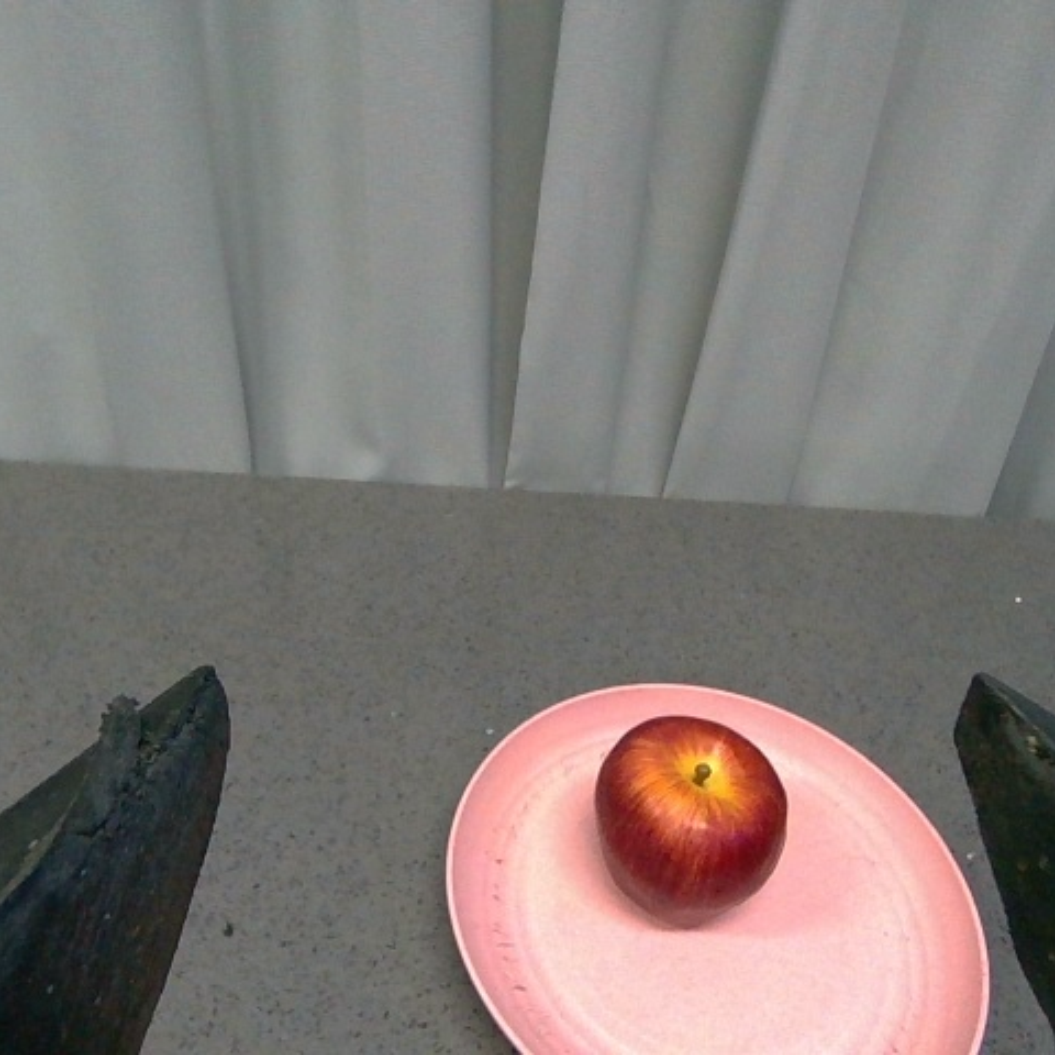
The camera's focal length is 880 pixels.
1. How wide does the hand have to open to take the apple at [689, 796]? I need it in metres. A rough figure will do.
0.08 m.
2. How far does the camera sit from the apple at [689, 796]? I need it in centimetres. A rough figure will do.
36 cm.
